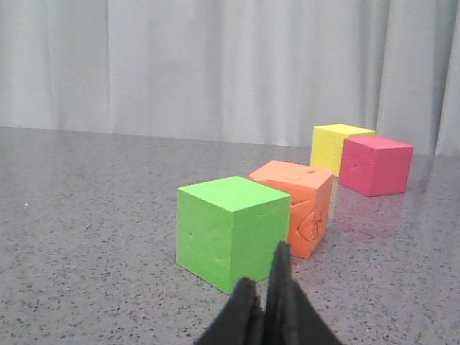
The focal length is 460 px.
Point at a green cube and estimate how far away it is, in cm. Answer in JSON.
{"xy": [232, 218], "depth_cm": 30.3}
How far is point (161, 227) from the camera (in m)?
0.422
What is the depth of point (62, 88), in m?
0.745
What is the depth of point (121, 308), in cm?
29.6
